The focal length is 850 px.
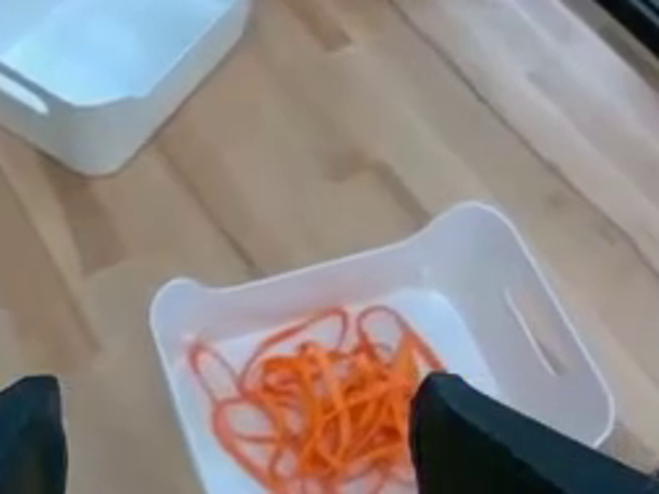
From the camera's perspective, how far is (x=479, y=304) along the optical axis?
0.499 meters

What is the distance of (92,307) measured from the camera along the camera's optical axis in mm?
483

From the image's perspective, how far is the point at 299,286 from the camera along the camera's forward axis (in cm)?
46.9

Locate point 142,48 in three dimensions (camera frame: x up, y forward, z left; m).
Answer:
(0.139, 0.586, 0.131)

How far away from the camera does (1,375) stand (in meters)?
0.450

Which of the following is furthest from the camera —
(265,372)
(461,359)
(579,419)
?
(461,359)

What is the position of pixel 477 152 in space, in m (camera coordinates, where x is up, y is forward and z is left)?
(0.062, 0.592, -0.094)

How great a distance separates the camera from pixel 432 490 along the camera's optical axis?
102 mm

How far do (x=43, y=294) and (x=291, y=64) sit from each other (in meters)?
0.244

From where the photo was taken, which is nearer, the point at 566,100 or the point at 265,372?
the point at 265,372

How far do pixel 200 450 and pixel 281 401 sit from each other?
0.051 m

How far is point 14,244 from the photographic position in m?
0.494

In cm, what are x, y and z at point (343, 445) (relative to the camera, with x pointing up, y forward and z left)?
(-10.0, 43.5, -0.6)

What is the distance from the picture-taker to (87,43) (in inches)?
22.89

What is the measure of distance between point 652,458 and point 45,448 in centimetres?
46.7

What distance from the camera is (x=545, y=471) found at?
0.270ft

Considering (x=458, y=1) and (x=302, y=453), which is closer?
(x=302, y=453)

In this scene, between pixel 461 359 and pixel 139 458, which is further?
pixel 461 359

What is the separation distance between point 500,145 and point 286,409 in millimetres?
247

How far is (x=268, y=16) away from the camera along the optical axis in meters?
0.626

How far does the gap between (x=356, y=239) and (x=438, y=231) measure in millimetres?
76

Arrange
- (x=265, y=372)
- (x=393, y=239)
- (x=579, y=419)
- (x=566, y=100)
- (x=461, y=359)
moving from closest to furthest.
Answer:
(x=579, y=419), (x=265, y=372), (x=461, y=359), (x=393, y=239), (x=566, y=100)

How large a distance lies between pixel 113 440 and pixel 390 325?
0.563 feet
